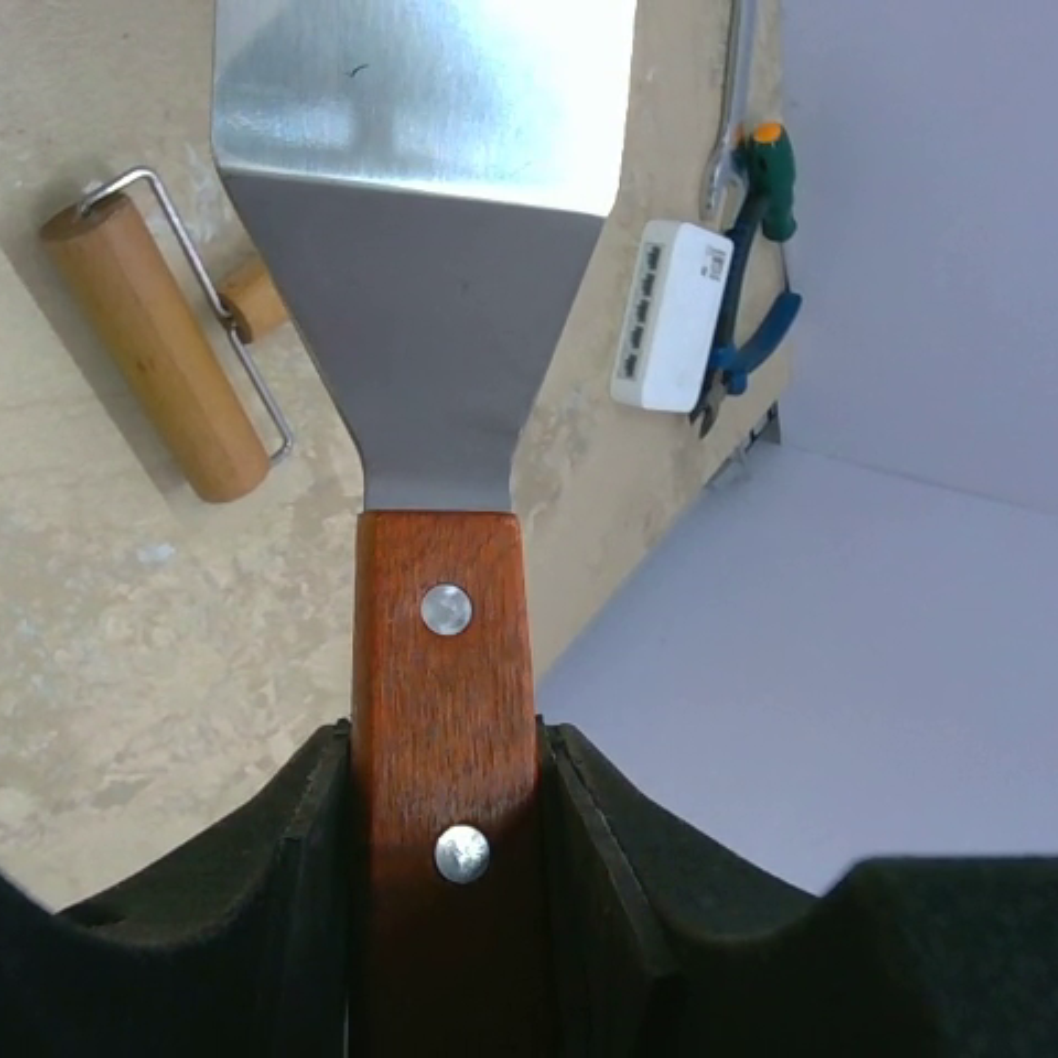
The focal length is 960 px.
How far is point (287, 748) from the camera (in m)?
0.435
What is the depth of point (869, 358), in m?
0.687
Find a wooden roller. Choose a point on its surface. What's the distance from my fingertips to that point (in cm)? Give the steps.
Where the fingertips would meet: pixel (450, 711), depth ≈ 14.8 cm
Wooden roller: pixel (104, 252), depth ≈ 27.5 cm
Forward = object depth - fingertip depth = 27.5 - 14.8 = 12.7 cm
Right of the fingertips ≈ -10.2 cm
Down from the fingertips ≈ -11.0 cm
Distance = √(forward² + right² + down²) = √(12.7² + (-10.2)² + (-11.0)²) = 19.7 cm
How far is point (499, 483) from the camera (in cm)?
14.1
